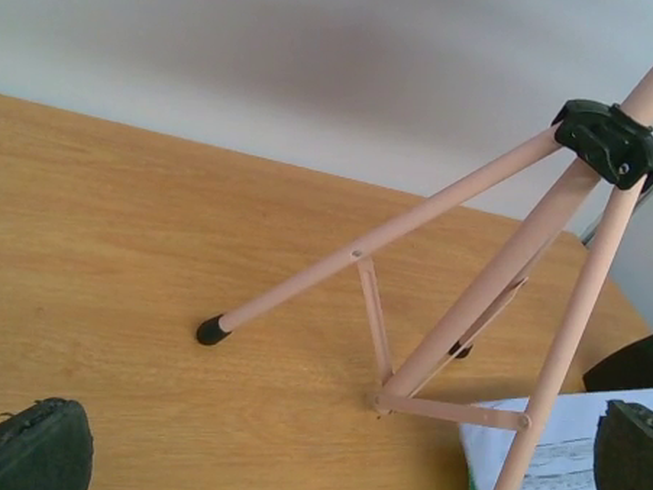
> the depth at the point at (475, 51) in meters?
0.677 m
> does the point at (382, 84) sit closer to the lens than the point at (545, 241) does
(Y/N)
N
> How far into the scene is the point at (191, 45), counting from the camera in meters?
0.590 m
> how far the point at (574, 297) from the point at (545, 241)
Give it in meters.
0.040 m
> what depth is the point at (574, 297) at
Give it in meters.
0.313 m
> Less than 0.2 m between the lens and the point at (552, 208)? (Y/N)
N
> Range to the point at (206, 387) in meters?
0.426 m
